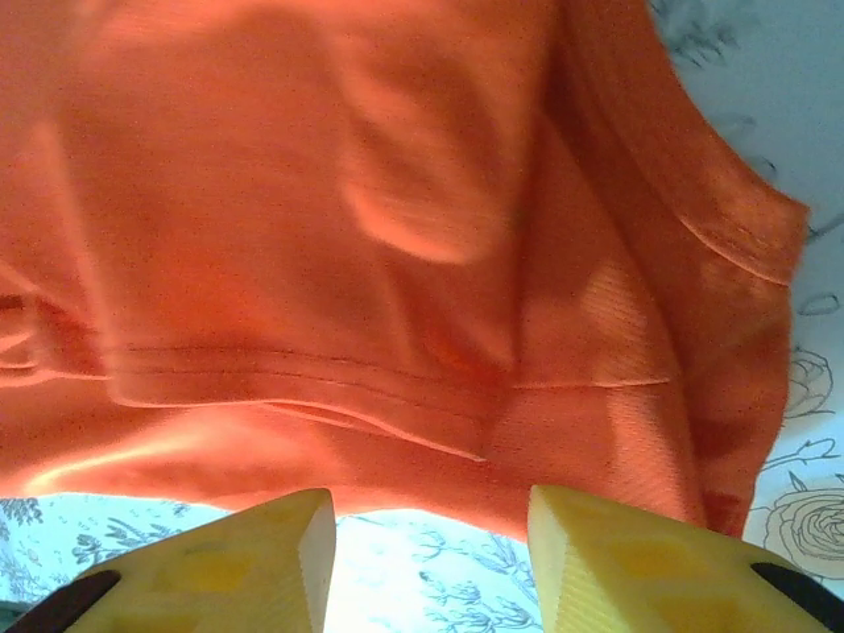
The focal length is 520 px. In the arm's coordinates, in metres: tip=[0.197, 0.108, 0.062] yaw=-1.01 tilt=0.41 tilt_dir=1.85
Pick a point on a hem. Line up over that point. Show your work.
Hem: pixel (330, 383)
Spot straight below the gripper: (481, 428)
Gap right in the image ≈ -0.040 m
Gap up in the image ≈ 0.005 m
Image right, in the arm's axes = (cos(yaw), sin(yaw)) = (cos(-1.01), sin(-1.01)) = (0.532, -0.847)
Image up, in the arm's axes = (-sin(yaw), cos(yaw)) = (0.847, 0.532)
Move = gap right * image right + gap up * image up = -0.040 * (0.532, -0.847) + 0.005 * (0.847, 0.532) = (-0.017, 0.037) m
Goal = tip + move = (0.197, 0.108) + (-0.017, 0.037) = (0.180, 0.145) m
Length of the move = sqrt((-0.017)^2 + 0.037^2) = 0.041 m
Lined up before the move (within 0.02 m)? 0.041 >= 0.02, so no
